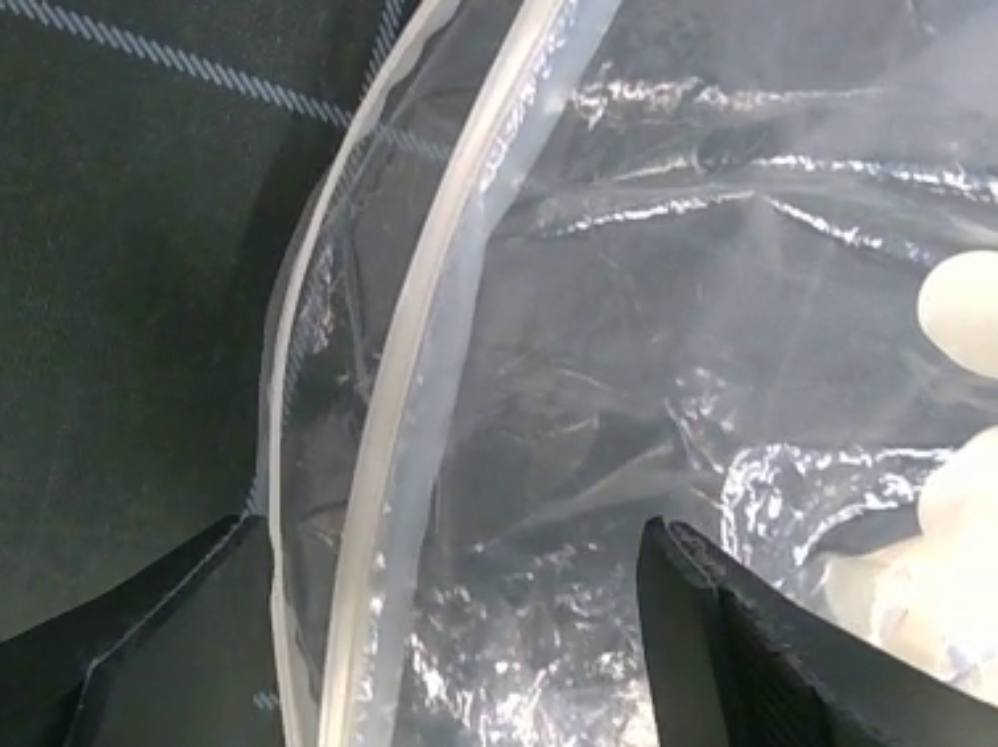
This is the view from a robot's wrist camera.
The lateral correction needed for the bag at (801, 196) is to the right.
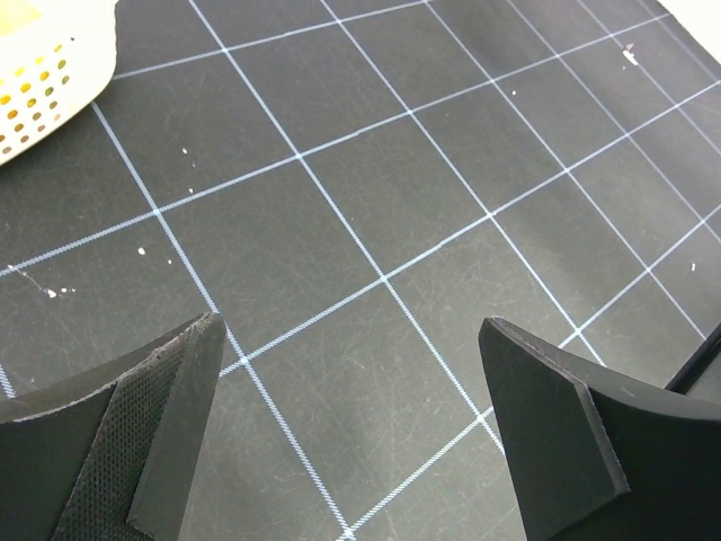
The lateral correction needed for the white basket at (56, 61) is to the left.
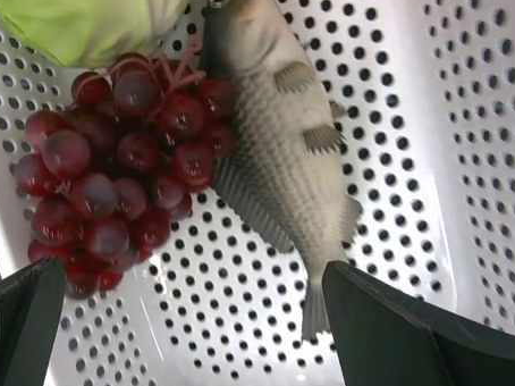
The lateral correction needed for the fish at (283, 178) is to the right.
